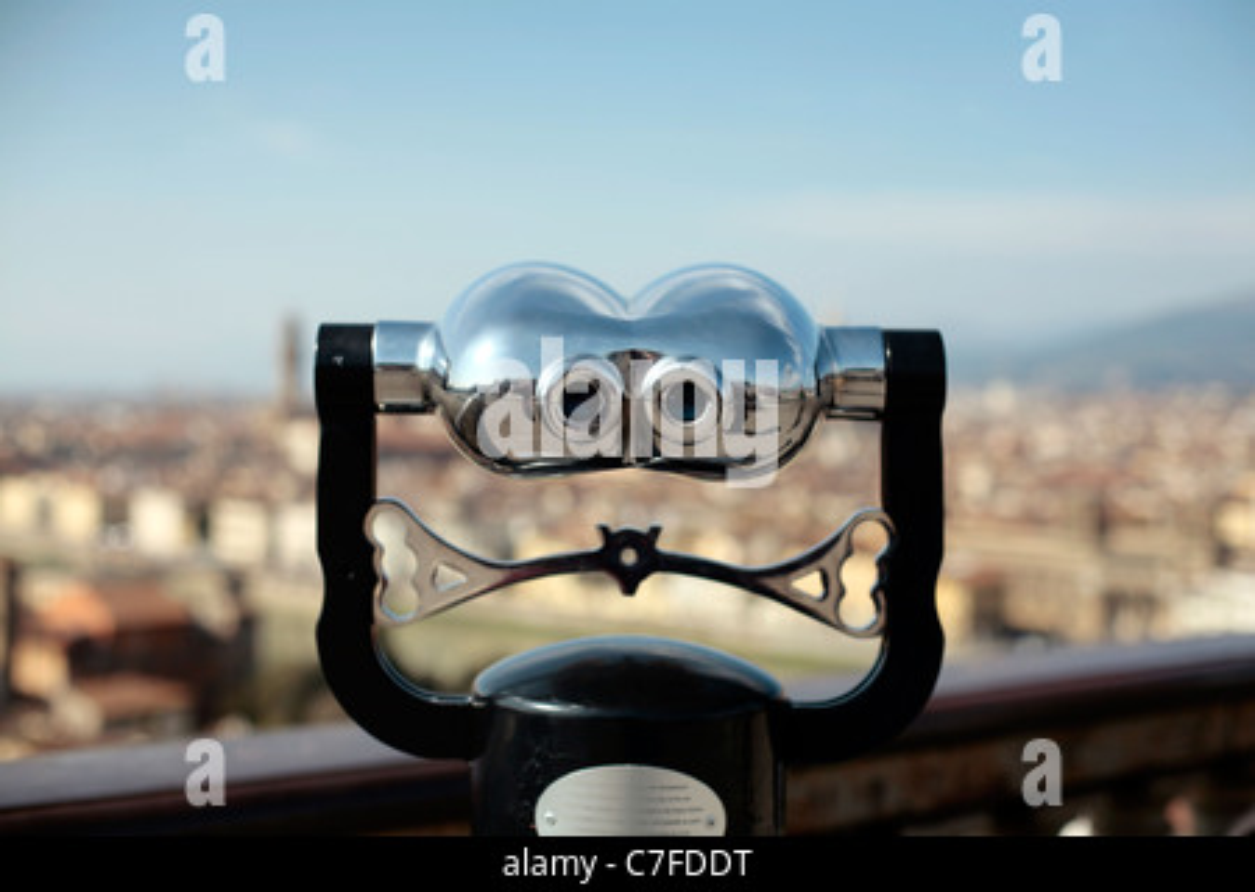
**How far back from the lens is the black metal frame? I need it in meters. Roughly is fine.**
1.3

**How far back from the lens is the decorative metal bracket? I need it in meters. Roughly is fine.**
1.3

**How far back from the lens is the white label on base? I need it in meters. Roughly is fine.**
1.2

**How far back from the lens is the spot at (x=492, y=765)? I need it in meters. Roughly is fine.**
1.2

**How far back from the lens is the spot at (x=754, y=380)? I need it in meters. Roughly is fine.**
1.2

